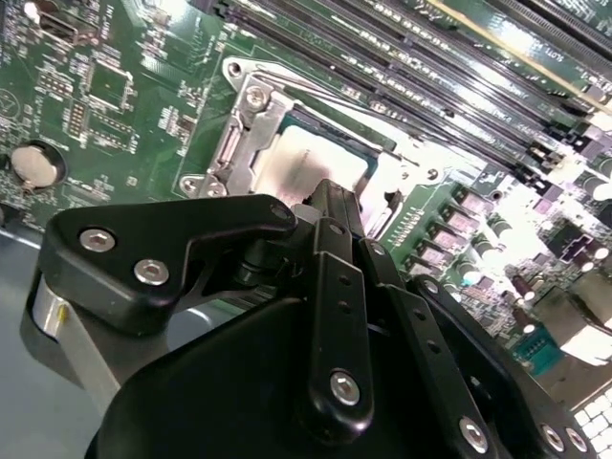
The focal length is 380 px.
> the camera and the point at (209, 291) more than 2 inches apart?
yes
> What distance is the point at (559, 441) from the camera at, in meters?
The camera is 0.081 meters from the point at (559, 441).
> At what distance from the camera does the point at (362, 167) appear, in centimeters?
16.0 centimeters from the camera.
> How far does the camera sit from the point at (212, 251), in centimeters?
9.8 centimeters, roughly.
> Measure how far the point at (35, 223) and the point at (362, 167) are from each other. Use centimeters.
About 16.7 centimeters.
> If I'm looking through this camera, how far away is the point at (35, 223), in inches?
The camera is 7.5 inches from the point at (35, 223).
